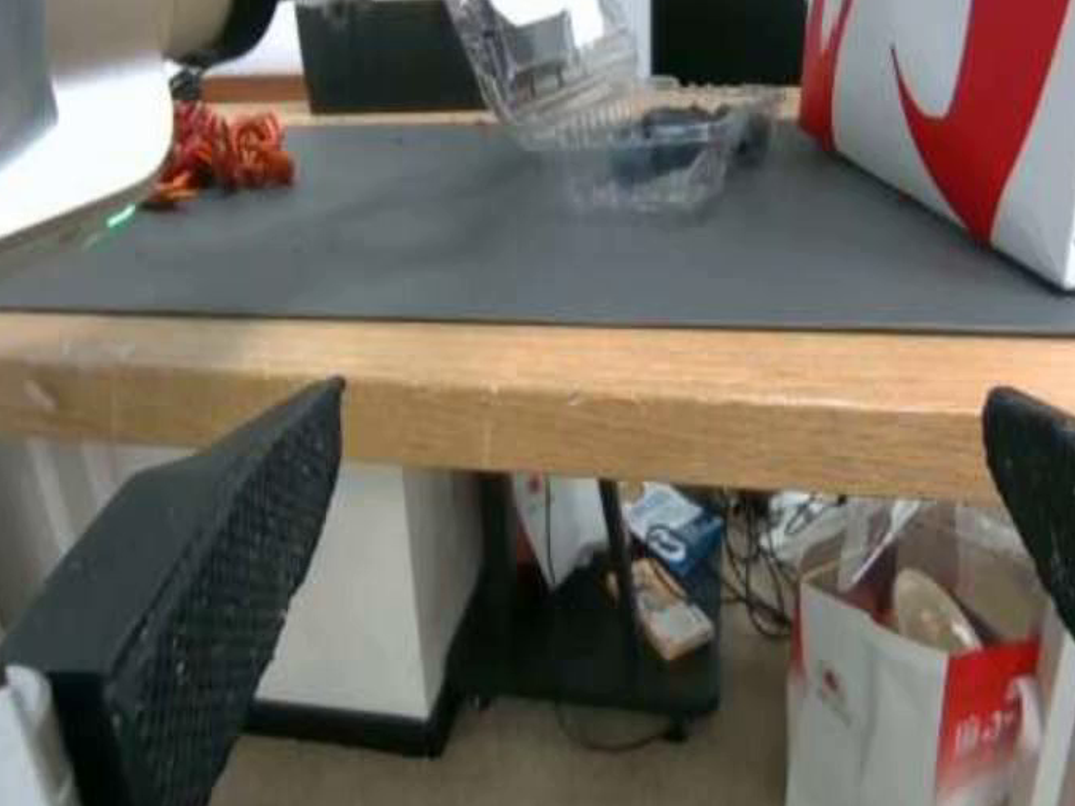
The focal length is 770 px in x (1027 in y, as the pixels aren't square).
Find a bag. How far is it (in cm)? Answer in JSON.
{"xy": [908, 730], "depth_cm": 91.1}
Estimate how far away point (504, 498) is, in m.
1.21
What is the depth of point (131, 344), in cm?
26.4
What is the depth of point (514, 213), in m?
0.39
